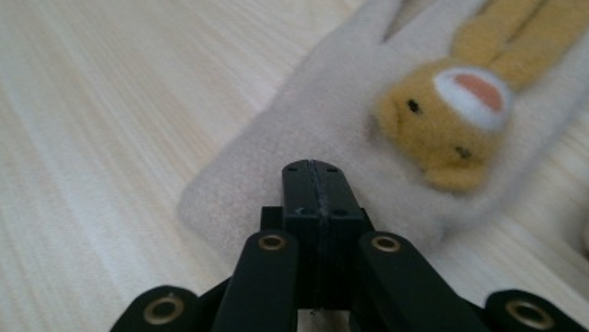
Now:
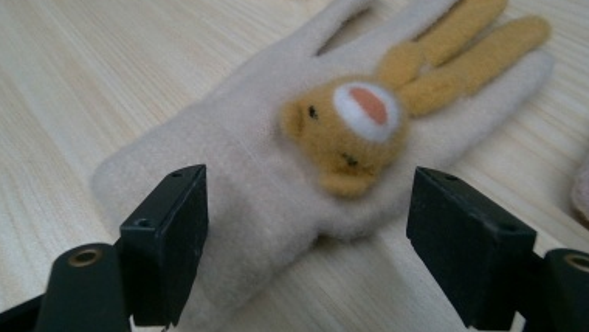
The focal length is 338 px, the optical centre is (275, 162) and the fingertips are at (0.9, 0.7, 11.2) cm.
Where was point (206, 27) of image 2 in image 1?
[199, 20]
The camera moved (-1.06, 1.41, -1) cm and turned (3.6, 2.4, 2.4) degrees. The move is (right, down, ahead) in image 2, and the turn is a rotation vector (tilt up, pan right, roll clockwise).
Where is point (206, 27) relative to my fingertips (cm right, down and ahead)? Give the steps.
Same point in image 1: (199, 20)
Lens distortion: small
Corrected for the turn = (199, 20) rotated by (-3.6, -2.4, -2.4) degrees = (181, 47)
Disparity in x = 181 - 206 = -25 px
Pixels from centre = 181 - 275 = -94 px
Depth = (focal length · move right - pixels from centre · move ahead) / disparity = (338 · (-1.06) - (-94) · (-1)) / (-25) = (-358.28 - 94) / (-25) = -452.28 / (-25) = 18.1 cm
Right of the camera = (x - centre x) · depth / focal length = (206 - 275) · 18.1 / 338 = -3.7 cm
Down from the camera = (y - centre y) · depth / focal length = (27 - 162) · 18.1 / 338 = -7.2 cm
Offset = (right, down, depth) - fingertips = (-3.7, -7.2, 18.1) - (0.9, 0.7, 11.2) = (-4.6, -7.9, 6.9) cm
Between the fingers? no
